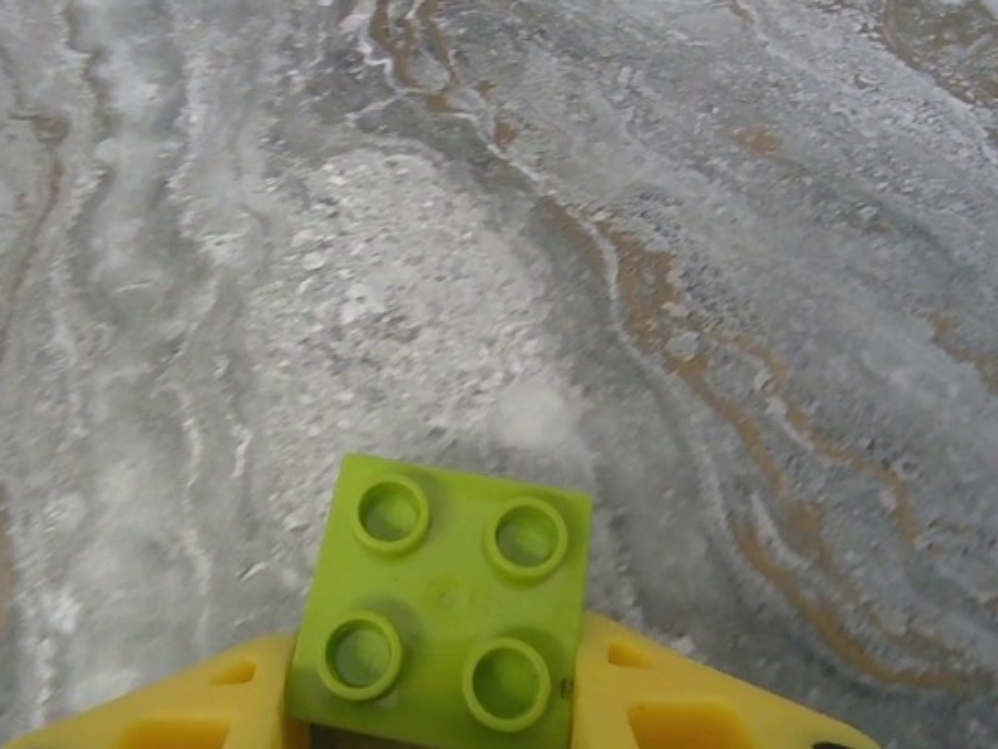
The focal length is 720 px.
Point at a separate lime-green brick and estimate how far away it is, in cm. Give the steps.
Position in the image: (439, 636)
Edges: (422, 744), (475, 476)
Apparent size = √((475 − 422)² + (744 − 476)²) = 273 px
Actual size ≈ 3.0 cm
Distance from the camera = focal length × actual size / apparent size = 720 × 3.0 / 273 = 7.9 cm
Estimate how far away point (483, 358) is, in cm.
11.8
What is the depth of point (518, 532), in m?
0.08
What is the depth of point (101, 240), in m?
0.13
